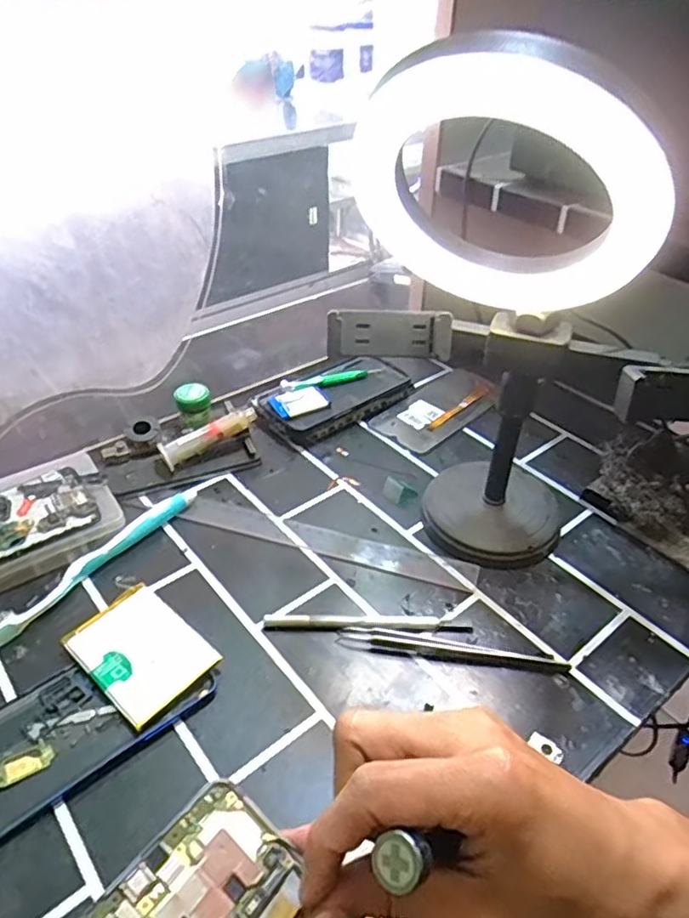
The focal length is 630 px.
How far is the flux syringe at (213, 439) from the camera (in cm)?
54.3
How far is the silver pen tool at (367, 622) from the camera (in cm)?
42.4
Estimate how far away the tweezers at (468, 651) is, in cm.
40.9
